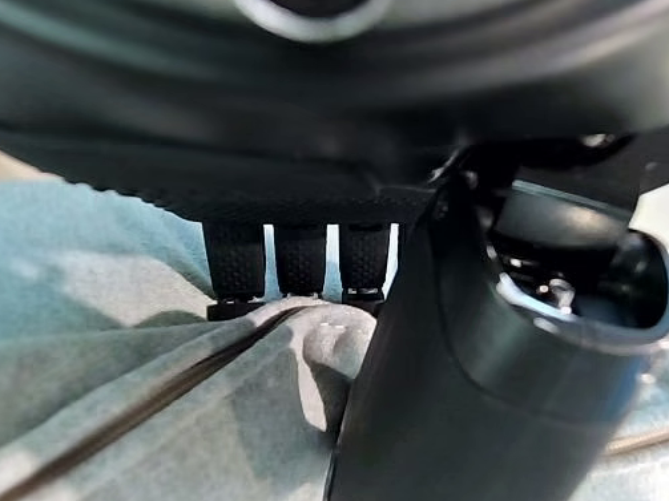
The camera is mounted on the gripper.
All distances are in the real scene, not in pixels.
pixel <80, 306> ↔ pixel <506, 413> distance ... 4in.
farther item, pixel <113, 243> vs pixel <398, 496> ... Pixel <113, 243>.
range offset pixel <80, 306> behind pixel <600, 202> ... 2in.
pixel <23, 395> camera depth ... 3in.
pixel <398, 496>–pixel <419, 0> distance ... 3in.
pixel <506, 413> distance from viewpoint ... 2in.
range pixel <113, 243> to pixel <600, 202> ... 5in.
